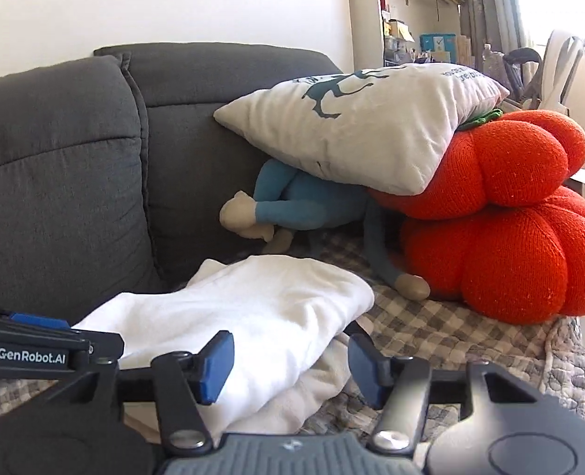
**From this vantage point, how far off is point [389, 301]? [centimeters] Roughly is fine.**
43 centimeters

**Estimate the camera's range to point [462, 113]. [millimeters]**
451 millimeters

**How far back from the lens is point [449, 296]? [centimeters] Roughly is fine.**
42 centimeters

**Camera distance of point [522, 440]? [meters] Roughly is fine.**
0.05 meters

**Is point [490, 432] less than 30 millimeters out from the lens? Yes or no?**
no

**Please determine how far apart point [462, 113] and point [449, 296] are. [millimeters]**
269 millimeters

